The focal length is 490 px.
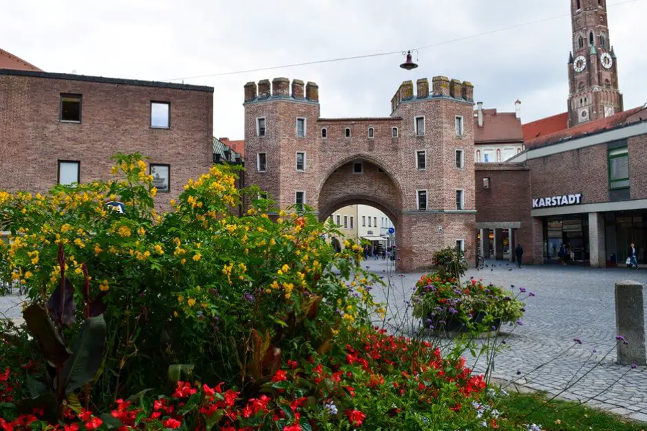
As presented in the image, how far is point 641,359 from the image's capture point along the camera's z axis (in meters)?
7.00

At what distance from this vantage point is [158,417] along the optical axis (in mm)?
2883

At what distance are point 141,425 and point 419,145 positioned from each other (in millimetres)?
33059

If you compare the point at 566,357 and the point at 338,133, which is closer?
the point at 566,357

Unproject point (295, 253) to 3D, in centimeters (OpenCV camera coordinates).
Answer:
(-22, 30, 391)

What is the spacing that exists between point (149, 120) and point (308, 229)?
77.5 ft

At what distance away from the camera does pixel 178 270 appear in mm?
3279

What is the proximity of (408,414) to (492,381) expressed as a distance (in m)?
3.10

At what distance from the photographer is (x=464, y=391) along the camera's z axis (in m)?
4.01

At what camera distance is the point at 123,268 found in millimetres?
3312

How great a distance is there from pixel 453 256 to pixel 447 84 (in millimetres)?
21522

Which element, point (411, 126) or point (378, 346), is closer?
point (378, 346)

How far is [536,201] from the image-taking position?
3878cm

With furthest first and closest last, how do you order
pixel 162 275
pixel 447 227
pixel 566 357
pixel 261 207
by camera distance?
pixel 447 227
pixel 566 357
pixel 261 207
pixel 162 275

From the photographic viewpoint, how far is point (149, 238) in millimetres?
3568

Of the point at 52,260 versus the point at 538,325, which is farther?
the point at 538,325

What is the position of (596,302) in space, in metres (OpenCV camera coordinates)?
(8.27, 2.65, 15.00)

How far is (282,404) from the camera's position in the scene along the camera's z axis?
310 centimetres

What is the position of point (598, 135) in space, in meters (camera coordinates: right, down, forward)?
(18.70, -5.43, 33.66)

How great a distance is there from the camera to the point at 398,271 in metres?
34.8

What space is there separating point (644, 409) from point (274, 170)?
2903 cm

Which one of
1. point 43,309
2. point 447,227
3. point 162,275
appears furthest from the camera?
point 447,227

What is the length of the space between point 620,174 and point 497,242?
1808cm
